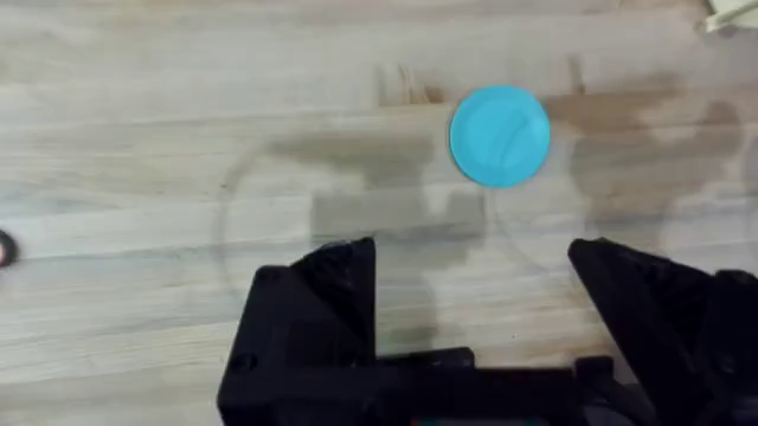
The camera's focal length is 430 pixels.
What's the minimum gripper opening that fits around the turquoise plate at (x=498, y=133), in millimeters? Approximately 117 mm
Along the viewing direction, how far away is the turquoise plate at (x=498, y=133), in millimeters? Approximately 488 mm
